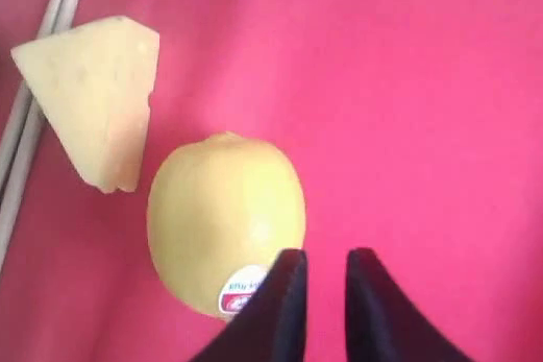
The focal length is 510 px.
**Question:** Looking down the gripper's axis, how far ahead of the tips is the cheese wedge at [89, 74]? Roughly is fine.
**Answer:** 10 cm or so.

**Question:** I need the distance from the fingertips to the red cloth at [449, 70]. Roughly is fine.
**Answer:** Close to 12 cm.

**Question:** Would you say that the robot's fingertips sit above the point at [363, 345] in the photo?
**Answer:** Yes.

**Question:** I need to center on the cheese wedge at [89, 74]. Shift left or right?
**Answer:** For the cheese wedge at [89, 74], it's left.

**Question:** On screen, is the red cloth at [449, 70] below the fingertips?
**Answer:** No.

